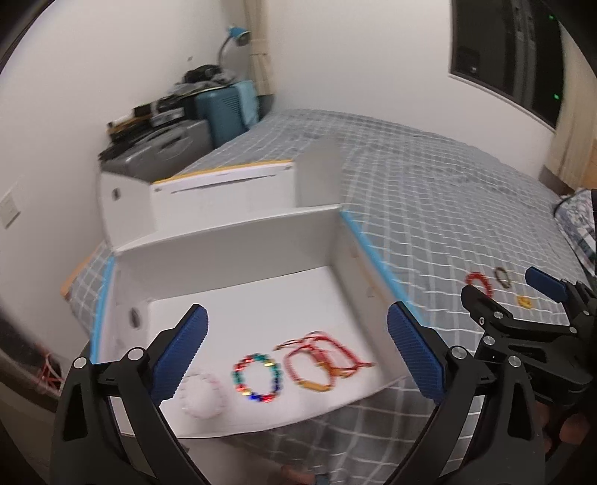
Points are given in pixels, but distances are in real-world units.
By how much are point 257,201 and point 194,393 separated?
16.13 inches

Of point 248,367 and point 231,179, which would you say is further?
point 231,179

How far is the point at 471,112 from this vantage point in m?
0.793

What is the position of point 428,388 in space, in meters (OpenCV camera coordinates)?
(0.050, 0.054, 0.064)

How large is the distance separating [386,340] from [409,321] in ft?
0.638

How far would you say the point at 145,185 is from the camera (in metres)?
0.409

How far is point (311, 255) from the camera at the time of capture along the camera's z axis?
36.8 centimetres

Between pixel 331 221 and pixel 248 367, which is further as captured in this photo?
pixel 331 221

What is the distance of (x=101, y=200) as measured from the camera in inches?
9.12

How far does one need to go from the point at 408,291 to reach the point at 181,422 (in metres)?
0.404

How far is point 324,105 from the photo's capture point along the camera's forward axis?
110.3 cm

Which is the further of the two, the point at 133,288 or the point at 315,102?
the point at 315,102

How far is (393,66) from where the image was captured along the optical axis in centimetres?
82.4

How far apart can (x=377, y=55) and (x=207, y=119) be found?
904 mm

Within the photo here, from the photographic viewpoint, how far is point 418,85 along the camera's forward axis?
843 mm

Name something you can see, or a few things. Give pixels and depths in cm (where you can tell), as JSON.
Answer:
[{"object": "white bead bracelet", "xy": [203, 395]}, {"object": "open white box", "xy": [231, 238], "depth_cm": 29.9}, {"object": "multicolour bead bracelet", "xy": [258, 377]}]

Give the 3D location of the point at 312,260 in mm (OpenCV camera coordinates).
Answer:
(25, 25, 376)

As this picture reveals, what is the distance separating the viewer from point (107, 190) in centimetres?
24.8
